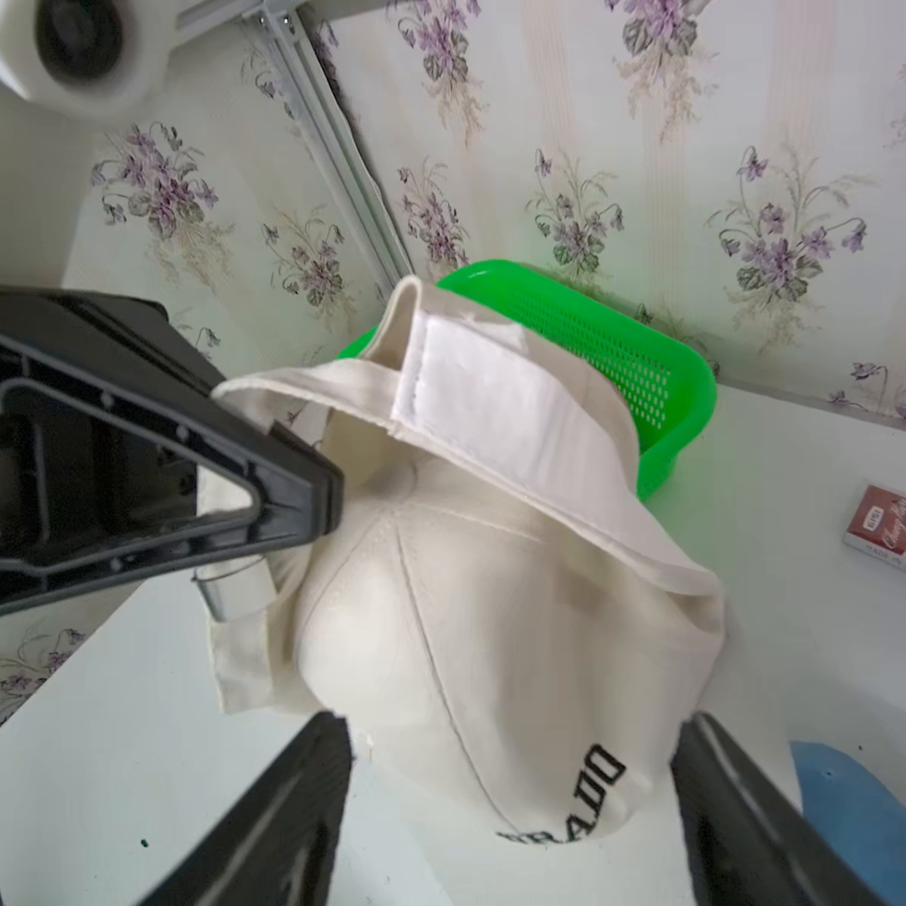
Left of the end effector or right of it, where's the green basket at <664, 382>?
right
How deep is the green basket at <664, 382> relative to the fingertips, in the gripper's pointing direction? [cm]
37.7
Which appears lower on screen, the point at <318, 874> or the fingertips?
the point at <318, 874>
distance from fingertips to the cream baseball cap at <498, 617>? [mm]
47
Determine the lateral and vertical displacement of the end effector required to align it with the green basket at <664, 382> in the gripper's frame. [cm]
14.5 to the right; 6.7 down
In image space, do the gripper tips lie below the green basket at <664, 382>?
yes
